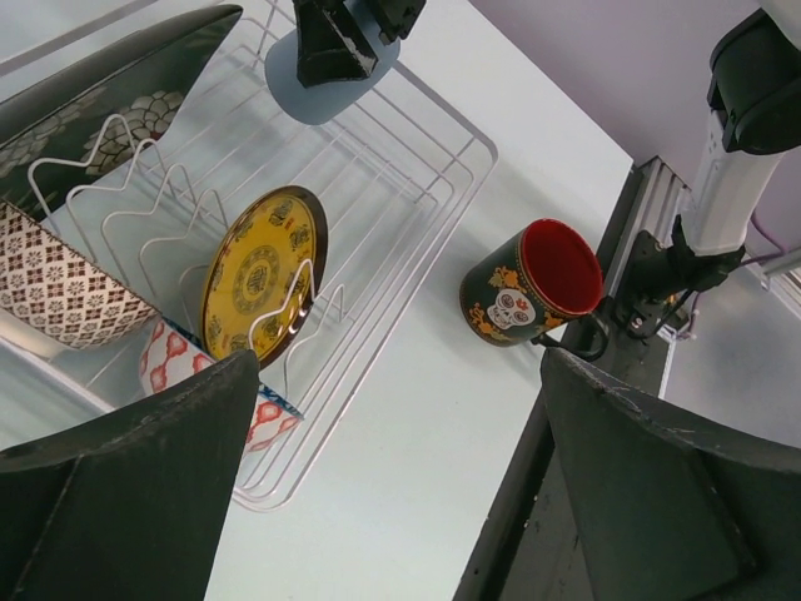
For alignment with the yellow plate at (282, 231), what lateral step should the arm take in meters?
Maybe 0.094 metres to the left.
which closer to fingertip, the brown-patterned bowl at (54, 291) or the mug at (523, 291)
Closest is the brown-patterned bowl.
how far till the fingertips are even with the yellow plate
In meters, please.
Estimated 0.207 metres.
